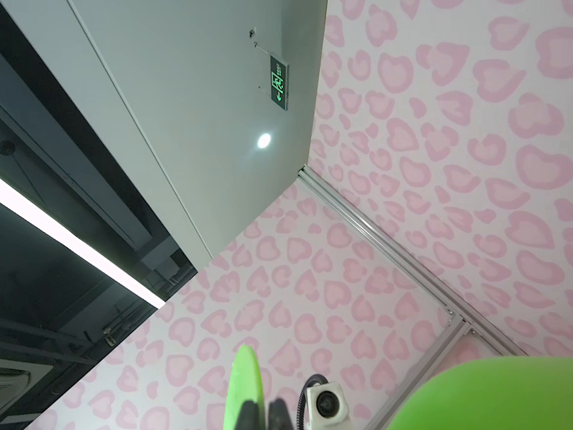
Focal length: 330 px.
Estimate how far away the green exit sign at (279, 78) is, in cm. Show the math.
Real span ≈ 28.1 cm
Edges: (279, 60), (279, 105)
Apparent span = 105 - 60 = 45 px
Distance = focal length · real span / apparent span = 330 · 28.1 / 45 = 206.1 cm
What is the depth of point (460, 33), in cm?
45.5
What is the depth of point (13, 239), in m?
2.588
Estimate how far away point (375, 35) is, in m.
0.558
